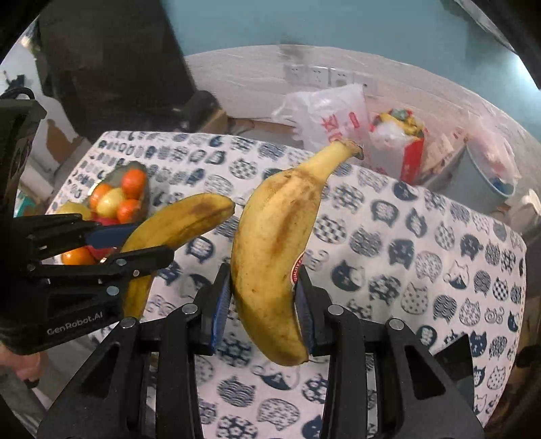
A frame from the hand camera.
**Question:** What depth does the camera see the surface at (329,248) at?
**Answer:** About 23.5 centimeters.

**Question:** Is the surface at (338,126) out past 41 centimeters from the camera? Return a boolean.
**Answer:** True

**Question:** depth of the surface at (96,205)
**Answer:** About 29.9 centimeters.

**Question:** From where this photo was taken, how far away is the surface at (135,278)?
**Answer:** About 11.3 centimeters.

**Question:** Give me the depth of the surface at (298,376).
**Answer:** About 17.0 centimeters.

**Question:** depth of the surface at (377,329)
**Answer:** About 6.8 centimeters.

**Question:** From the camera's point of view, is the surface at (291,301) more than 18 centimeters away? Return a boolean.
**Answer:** False

